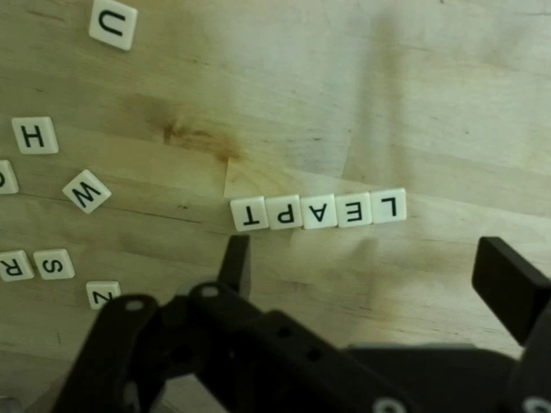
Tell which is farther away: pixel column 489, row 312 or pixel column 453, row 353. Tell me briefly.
Pixel column 489, row 312 is more distant.
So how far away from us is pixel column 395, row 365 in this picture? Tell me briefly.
Pixel column 395, row 365 sits about 0.090m away.
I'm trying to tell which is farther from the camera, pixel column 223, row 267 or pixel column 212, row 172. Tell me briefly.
It's pixel column 212, row 172.
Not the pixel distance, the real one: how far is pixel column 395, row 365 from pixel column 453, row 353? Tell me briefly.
Around 0.015m, point to point.
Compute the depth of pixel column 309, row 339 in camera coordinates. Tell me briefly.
0.089m, roughly.
